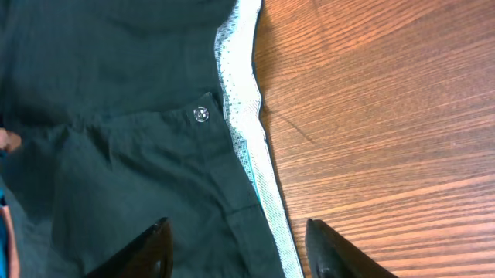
Question: Which way should I jog the tool to line it up with the dark fabric @ column 119, row 165, left or right?
Answer: left

Question: What is the lateral distance, with direction, from the gripper tips to the button in cm? Count left as positive.
Answer: 4.4

Question: Along the approach axis only, how far from the fingertips to the button in cm?
Answer: 16.9

Question: how far forward along the approach axis is the dark fabric @ column 119, row 165 relative to the finger tips
Give it in cm.
Answer: 18.8

